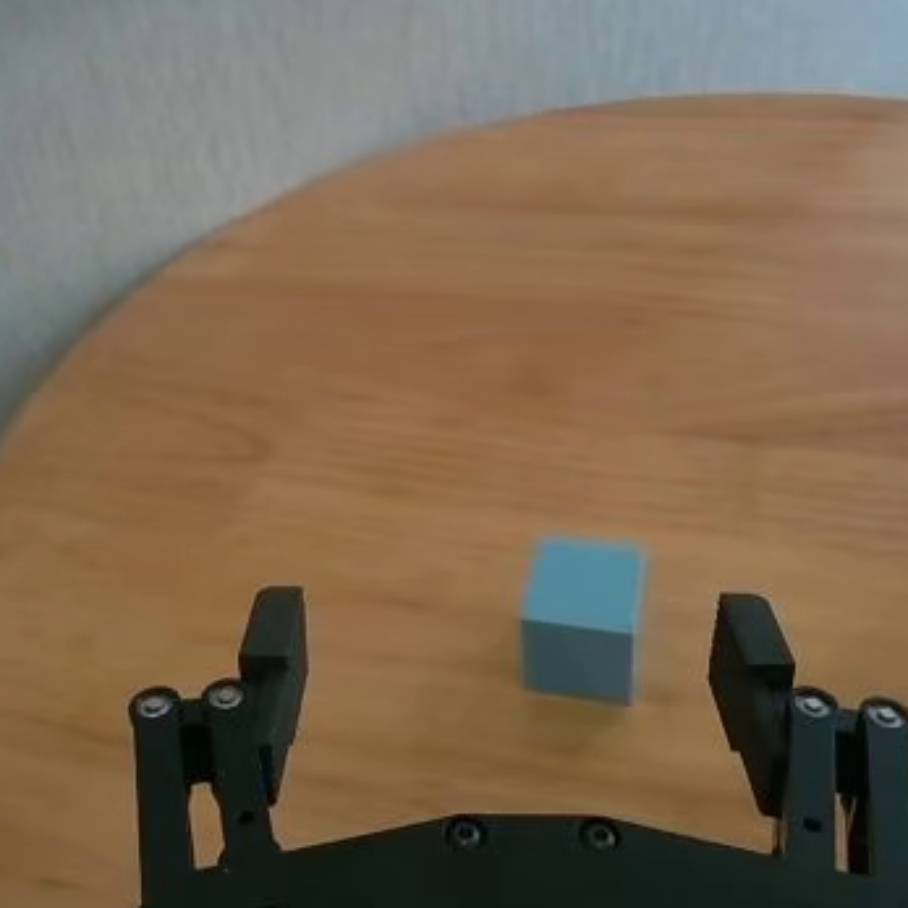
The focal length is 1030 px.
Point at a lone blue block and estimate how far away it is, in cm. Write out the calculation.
Pixel: (584, 618)
Edges: (572, 697), (590, 543)
Size in pixels = sqrt((590 - 572)**2 + (697 - 543)**2) = 155 px
Physical size ~ 4.1 cm
Distance = focal length * physical size / size in pixels = 1030 * 4.1 / 155 = 27.2 cm
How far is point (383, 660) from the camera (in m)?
0.296
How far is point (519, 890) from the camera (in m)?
0.104
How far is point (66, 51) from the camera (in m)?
0.427
